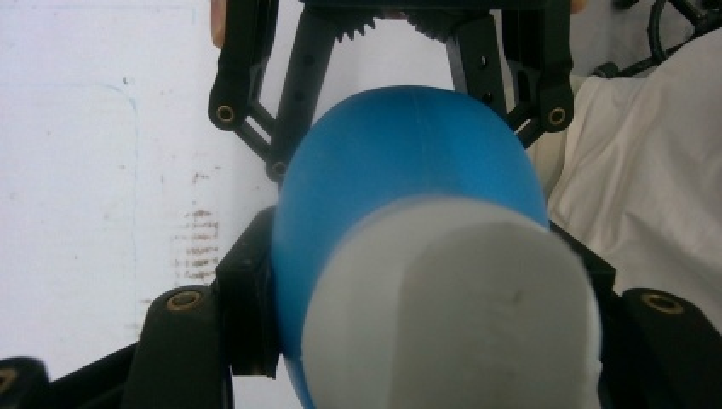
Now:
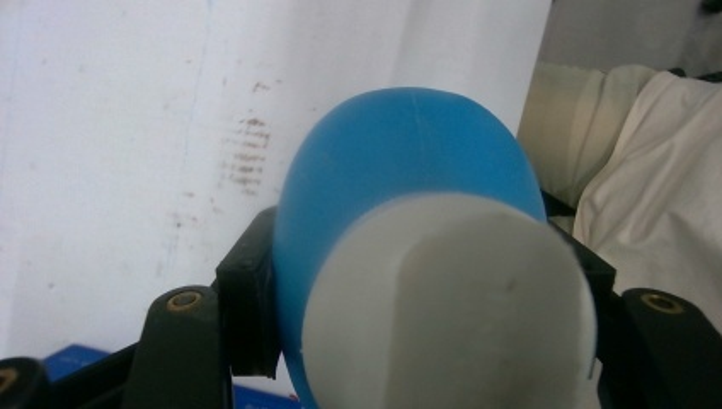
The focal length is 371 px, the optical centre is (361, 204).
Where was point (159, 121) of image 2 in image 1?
[102, 233]
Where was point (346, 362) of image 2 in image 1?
moved
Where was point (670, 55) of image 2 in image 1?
[598, 51]
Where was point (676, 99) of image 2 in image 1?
[608, 101]
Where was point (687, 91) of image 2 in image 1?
[615, 90]
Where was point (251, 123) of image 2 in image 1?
[197, 215]
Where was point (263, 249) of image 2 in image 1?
on the gripper
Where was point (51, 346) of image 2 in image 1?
out of view
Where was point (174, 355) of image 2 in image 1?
on the gripper
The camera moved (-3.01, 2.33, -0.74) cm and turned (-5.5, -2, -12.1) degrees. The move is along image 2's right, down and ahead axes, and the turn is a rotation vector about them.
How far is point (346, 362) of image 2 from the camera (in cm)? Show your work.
Match in image 1: it moved, so can't triangulate
Depth by eye ≈ 5.9 cm
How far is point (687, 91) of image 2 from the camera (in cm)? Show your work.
Match in image 1: (615, 90)
Lens distortion: small
Corrected for the turn = (615, 90) rotated by (5.5, 2, 12.1) degrees = (665, 108)
Disparity in x = 665 - 687 = -22 px
Pixels from centre = 665 - 361 = 304 px
Depth = (focal length · move right - pixels from centre · move ahead) / disparity = (371 · (-3.01) - 304 · (-0.74)) / (-22) = (-1116.71 - (-224.96)) / (-22) = -891.75 / (-22) = 40.5 cm
